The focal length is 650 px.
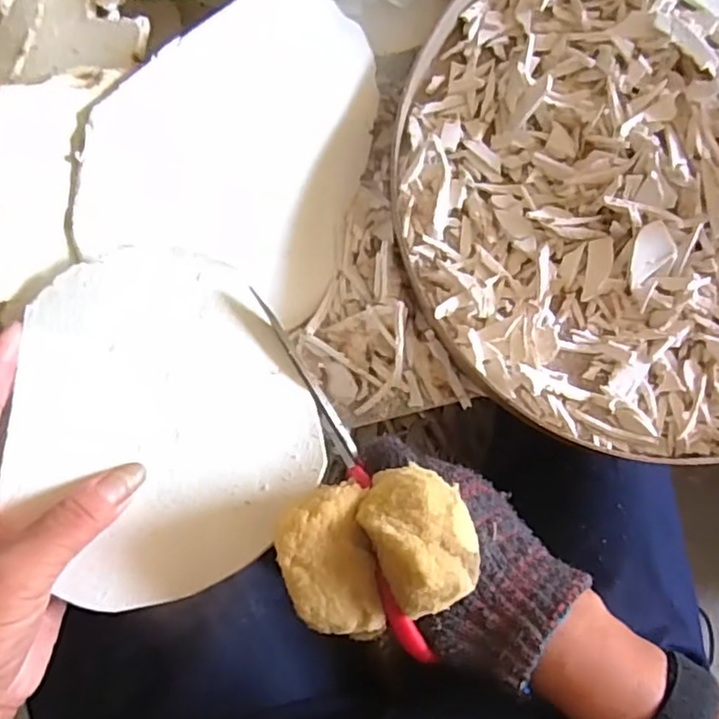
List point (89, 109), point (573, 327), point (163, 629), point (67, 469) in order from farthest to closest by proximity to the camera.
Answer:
point (163, 629) → point (573, 327) → point (89, 109) → point (67, 469)

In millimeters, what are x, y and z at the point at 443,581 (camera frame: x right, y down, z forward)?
(32, 85, 238)

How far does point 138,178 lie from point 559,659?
29.7 cm

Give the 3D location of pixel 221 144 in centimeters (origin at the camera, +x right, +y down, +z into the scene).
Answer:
(-6.8, -10.9, 35.1)

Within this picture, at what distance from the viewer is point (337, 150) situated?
0.372 m

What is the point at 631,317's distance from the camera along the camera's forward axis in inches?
14.03

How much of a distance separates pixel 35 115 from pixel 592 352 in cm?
29.5

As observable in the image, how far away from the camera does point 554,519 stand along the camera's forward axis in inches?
15.85

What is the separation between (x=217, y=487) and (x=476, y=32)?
289 mm

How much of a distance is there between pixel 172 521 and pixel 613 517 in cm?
26.5

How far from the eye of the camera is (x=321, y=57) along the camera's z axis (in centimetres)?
35.5

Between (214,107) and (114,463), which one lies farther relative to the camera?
(214,107)

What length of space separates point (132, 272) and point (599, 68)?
268mm

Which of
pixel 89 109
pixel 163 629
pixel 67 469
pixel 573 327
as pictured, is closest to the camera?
pixel 67 469

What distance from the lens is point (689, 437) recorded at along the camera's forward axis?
34.1cm

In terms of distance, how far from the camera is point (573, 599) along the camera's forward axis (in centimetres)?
26.7

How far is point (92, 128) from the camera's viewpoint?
323mm

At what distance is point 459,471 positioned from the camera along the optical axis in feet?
1.011

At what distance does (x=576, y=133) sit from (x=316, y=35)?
5.81 inches

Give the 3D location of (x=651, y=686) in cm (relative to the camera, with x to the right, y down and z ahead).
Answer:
(12.2, 13.7, 24.7)

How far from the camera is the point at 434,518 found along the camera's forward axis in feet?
0.822

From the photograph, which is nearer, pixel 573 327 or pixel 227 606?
pixel 573 327
